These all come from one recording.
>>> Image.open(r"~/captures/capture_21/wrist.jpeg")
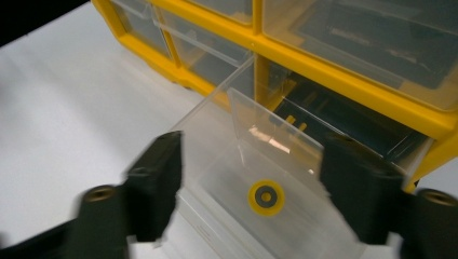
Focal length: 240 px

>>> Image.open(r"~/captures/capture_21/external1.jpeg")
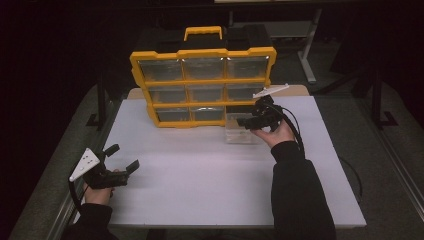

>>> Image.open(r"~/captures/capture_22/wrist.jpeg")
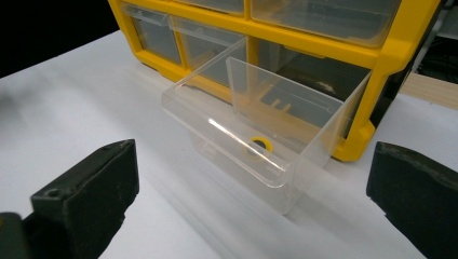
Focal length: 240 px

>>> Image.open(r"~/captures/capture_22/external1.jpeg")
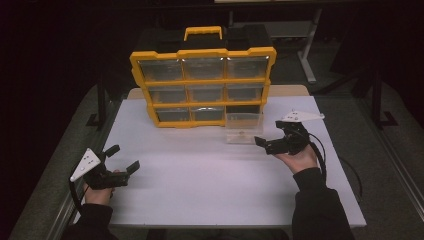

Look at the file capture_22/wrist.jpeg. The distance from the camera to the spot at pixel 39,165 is 28 centimeters.
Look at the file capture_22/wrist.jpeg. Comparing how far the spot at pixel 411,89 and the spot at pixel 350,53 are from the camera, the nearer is the spot at pixel 350,53.
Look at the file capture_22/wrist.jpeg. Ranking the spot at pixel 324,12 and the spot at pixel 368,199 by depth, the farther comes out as the spot at pixel 368,199.
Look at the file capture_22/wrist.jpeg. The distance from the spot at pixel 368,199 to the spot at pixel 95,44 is 57 centimeters.
